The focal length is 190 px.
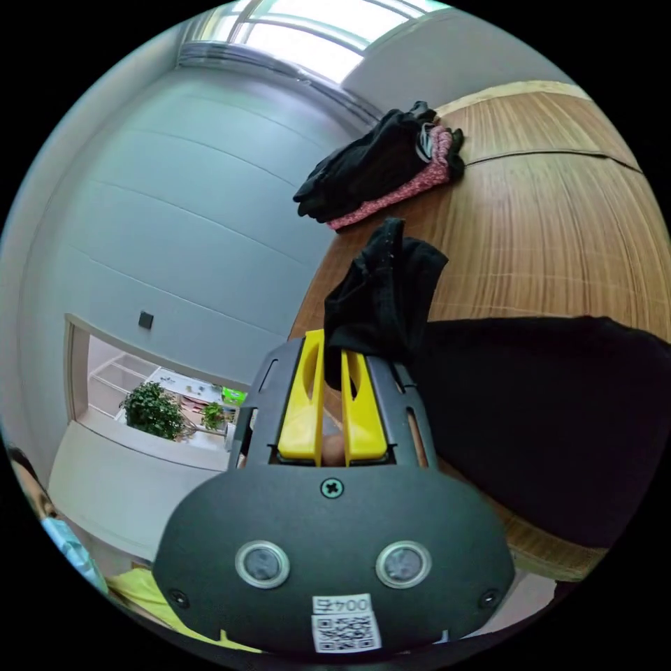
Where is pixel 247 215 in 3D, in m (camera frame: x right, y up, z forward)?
(-0.586, 0.817, 1.047)

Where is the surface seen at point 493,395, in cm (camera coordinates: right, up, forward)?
(18.8, -6.7, 18.3)

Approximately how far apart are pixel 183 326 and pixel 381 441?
4.452ft

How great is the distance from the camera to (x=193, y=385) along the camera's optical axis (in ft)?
10.792

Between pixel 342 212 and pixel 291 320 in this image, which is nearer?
pixel 342 212

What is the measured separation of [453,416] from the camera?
0.218 m

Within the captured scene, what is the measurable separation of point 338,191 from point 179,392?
4.164 meters

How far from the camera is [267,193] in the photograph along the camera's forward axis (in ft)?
3.500

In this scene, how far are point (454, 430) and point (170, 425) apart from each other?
2606mm

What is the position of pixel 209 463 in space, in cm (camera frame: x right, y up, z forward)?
(-112.4, -107.7, 128.9)

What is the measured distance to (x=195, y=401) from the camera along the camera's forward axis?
3.231 meters

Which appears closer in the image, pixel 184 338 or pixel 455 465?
pixel 455 465

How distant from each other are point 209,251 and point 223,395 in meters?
3.168

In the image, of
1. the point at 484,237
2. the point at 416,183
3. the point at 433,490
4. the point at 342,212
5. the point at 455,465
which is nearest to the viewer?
the point at 433,490

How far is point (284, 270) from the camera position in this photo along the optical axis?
1.242 m

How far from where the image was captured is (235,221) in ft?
3.339

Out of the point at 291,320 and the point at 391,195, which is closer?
the point at 391,195

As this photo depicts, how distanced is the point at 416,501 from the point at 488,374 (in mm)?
228

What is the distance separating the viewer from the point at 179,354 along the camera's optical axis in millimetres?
1011

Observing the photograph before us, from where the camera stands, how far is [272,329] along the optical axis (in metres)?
1.285

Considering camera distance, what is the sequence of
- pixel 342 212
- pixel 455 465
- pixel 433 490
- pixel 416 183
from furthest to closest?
pixel 342 212 > pixel 416 183 > pixel 455 465 > pixel 433 490

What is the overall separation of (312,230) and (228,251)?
61.0 centimetres

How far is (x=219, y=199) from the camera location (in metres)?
0.929
